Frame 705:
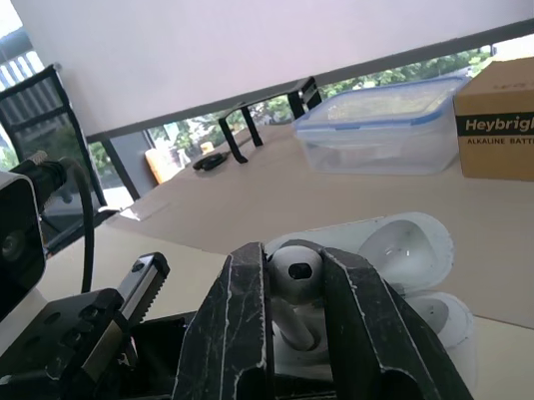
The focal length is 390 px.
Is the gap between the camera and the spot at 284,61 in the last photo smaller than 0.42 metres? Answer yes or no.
no
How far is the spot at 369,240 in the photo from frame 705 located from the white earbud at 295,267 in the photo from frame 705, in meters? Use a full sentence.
In the real scene, the spot at 369,240 in the photo from frame 705 and the white earbud at 295,267 in the photo from frame 705 are separated by 0.026 metres, point to point.
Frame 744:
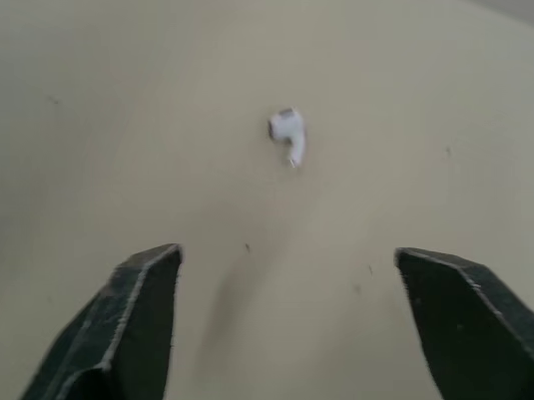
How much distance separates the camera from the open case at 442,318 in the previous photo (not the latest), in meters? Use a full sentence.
Seen from the camera, the open case at 442,318 in the previous photo (not the latest) lies at a depth of 0.096 metres.
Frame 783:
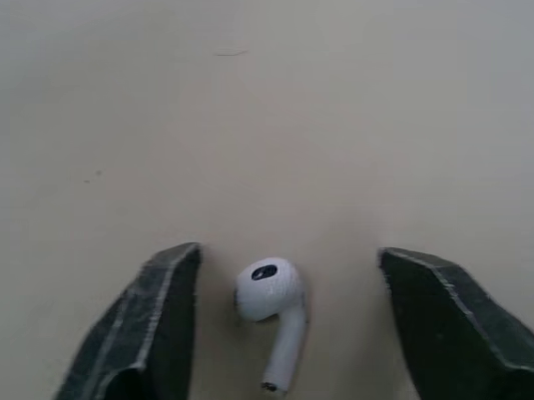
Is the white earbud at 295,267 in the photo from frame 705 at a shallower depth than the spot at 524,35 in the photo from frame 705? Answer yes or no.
yes
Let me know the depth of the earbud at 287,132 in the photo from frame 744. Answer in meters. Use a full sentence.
The estimated depth of the earbud at 287,132 in the photo from frame 744 from the camera is 0.175 metres.
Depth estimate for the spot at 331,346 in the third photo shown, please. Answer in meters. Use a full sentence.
Judging by eye, the spot at 331,346 in the third photo shown is 0.092 metres from the camera.
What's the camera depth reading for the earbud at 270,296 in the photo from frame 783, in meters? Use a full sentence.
The earbud at 270,296 in the photo from frame 783 has a depth from the camera of 0.094 metres.
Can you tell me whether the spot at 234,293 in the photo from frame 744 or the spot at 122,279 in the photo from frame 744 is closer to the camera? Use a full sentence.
Depth-wise, of the spot at 234,293 in the photo from frame 744 and the spot at 122,279 in the photo from frame 744, the nearer is the spot at 122,279 in the photo from frame 744.
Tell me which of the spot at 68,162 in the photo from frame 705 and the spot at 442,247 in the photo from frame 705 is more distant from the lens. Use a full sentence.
Measured from the camera, the farther of the spot at 68,162 in the photo from frame 705 and the spot at 442,247 in the photo from frame 705 is the spot at 68,162 in the photo from frame 705.
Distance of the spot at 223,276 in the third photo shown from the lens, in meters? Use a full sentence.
The spot at 223,276 in the third photo shown appears at a camera distance of 0.098 metres.
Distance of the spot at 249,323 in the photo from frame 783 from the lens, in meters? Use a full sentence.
In camera coordinates, the spot at 249,323 in the photo from frame 783 has a depth of 0.098 metres.
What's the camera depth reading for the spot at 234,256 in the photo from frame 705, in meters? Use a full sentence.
The range from the camera to the spot at 234,256 in the photo from frame 705 is 0.085 metres.
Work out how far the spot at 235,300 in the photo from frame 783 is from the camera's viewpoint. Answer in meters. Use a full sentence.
The camera is separated from the spot at 235,300 in the photo from frame 783 by 0.096 metres.
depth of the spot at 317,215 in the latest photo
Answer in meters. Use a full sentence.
From where the picture was taken, the spot at 317,215 in the latest photo is about 0.104 metres away.
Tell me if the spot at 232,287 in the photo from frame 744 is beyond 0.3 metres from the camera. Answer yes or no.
no
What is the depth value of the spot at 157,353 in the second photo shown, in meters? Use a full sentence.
The camera sees the spot at 157,353 in the second photo shown at a depth of 0.075 metres.
